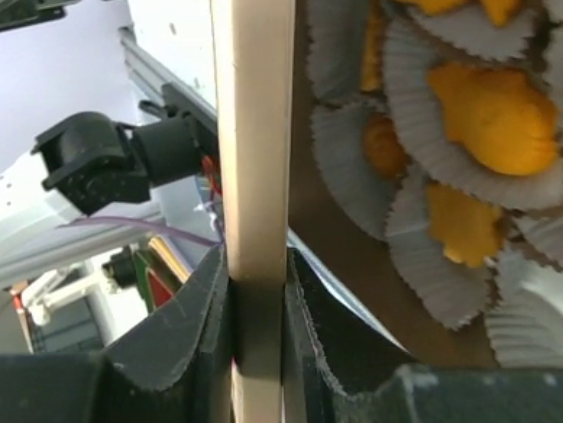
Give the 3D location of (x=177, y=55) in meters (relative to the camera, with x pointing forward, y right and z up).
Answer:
(0.588, -0.110, 0.163)

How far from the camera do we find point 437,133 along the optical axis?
240 mm

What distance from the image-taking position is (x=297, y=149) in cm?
30.4

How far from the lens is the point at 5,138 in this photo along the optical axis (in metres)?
0.76

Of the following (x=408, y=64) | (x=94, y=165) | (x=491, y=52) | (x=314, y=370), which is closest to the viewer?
(x=314, y=370)

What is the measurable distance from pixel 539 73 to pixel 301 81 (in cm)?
13.1

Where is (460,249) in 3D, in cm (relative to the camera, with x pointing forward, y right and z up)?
(25.2, 7.8, -1.7)

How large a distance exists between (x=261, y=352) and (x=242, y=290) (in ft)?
0.06

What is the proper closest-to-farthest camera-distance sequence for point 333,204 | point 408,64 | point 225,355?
point 225,355 < point 408,64 < point 333,204

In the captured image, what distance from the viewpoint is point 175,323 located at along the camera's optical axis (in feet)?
0.30

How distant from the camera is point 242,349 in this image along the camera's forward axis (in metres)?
0.12

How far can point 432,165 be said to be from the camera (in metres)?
0.23

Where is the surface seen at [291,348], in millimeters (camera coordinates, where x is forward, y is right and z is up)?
(93, 2, -22)

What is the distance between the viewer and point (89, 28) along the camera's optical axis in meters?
0.75

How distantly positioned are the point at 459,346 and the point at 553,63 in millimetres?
116

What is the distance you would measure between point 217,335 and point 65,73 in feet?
2.50

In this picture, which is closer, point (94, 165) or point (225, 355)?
point (225, 355)

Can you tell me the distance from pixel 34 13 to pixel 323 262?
0.677ft

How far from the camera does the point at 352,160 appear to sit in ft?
1.04

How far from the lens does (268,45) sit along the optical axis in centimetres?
8.6

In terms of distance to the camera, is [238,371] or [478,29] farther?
[478,29]

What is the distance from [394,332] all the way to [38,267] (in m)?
0.66
